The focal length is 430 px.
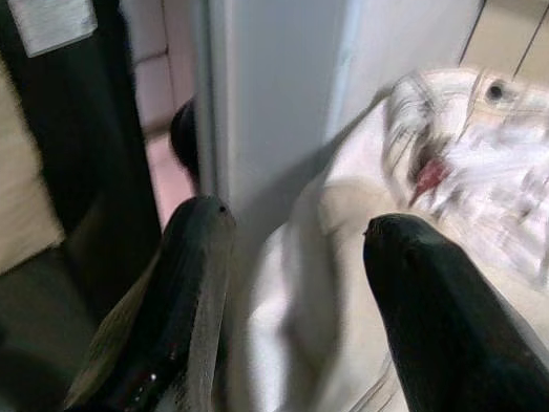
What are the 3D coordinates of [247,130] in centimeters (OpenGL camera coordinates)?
(-3.0, 8.3, -46.2)

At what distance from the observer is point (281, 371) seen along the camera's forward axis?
0.24 m

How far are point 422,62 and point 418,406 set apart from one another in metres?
0.37

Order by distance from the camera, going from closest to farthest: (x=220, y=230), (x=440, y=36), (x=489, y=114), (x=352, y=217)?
1. (x=220, y=230)
2. (x=352, y=217)
3. (x=489, y=114)
4. (x=440, y=36)

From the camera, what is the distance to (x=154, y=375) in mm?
55

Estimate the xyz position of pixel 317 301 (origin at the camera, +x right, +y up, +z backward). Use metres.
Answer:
(0.024, -0.054, -0.243)

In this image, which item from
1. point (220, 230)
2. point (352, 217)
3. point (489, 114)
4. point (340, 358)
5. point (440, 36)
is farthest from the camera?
point (440, 36)

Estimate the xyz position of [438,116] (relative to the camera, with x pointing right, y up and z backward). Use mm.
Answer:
(122, 67, -316)

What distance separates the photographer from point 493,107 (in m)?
0.32

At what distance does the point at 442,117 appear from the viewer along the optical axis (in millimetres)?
316

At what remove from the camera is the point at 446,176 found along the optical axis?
0.30 meters

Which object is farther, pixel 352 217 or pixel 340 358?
pixel 352 217

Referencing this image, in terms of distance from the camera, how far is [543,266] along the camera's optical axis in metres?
0.28

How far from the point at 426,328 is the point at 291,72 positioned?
1.084 ft

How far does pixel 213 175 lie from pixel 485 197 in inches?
12.64

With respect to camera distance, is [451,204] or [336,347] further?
[451,204]

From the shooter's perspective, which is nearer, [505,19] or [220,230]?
[220,230]

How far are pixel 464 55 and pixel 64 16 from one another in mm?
406

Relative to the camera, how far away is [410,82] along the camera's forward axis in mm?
335

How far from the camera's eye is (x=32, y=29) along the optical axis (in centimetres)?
31.2

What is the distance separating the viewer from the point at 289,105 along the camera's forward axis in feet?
1.30

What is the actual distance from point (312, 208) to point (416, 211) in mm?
69

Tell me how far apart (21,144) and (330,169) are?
25.6 cm
